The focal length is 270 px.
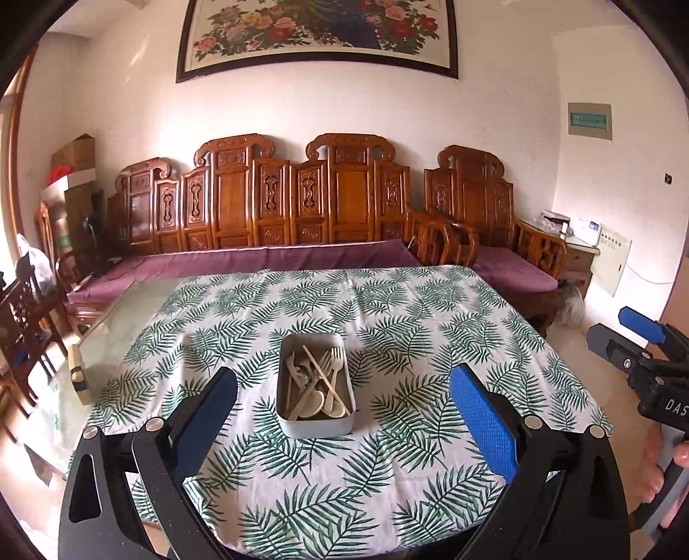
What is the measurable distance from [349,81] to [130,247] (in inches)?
70.26

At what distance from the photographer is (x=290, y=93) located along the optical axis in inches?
47.44

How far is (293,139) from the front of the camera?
1.345m

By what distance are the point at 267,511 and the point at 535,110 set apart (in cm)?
253.3

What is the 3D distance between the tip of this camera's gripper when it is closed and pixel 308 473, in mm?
297

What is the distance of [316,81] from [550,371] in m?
1.724

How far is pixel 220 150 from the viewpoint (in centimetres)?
128.5

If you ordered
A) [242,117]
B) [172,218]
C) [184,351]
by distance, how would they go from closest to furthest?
[184,351] < [242,117] < [172,218]

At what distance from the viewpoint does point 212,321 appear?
63.5 centimetres

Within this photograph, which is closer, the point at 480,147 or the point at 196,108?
the point at 196,108

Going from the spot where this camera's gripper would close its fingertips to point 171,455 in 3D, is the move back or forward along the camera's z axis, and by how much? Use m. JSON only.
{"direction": "back", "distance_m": 0.072}

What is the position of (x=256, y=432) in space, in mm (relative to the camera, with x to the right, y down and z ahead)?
(-143, 227, 374)

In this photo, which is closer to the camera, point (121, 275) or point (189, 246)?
point (121, 275)

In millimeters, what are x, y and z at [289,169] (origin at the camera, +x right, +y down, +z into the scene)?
(-315, -708, 1379)

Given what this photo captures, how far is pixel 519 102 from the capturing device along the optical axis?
124.4cm

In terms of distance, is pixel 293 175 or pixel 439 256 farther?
pixel 293 175

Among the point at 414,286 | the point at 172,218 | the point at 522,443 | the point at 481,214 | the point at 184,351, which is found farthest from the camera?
the point at 481,214

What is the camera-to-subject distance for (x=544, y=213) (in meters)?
1.572

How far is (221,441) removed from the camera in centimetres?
34.7

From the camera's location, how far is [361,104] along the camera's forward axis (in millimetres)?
1274

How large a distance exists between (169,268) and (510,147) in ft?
7.636

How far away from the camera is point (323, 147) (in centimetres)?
136.2

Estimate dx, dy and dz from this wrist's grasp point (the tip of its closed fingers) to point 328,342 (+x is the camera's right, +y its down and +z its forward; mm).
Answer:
(-31, 66, 403)

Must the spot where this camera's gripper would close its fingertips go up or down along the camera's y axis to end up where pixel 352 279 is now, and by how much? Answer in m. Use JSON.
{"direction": "up", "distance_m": 0.080}

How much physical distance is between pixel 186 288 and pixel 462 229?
1128mm

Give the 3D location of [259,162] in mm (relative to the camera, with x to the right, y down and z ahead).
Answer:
(-490, -755, 1345)

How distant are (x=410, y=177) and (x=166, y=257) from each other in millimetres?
1579
